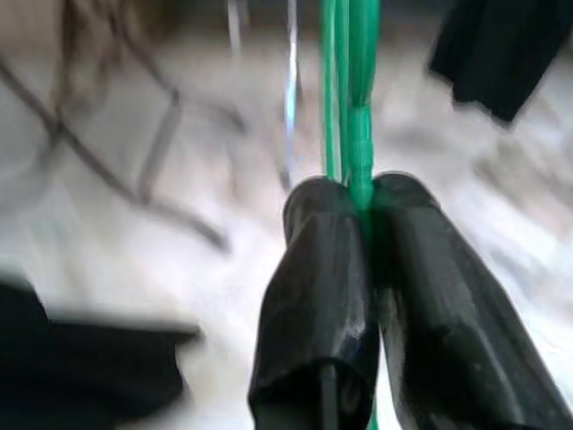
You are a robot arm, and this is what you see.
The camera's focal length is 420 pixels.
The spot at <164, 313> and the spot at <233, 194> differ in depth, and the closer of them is the spot at <164, 313>.
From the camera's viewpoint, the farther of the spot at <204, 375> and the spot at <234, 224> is the spot at <234, 224>.
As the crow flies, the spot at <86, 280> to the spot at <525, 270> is 102.3 cm.
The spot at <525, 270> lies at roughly 99.7 cm from the camera.
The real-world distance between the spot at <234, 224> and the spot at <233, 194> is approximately 10.9 cm.
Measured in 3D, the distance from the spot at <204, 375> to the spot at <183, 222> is 38.2 cm.
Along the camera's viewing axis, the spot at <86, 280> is 92.3 cm out.
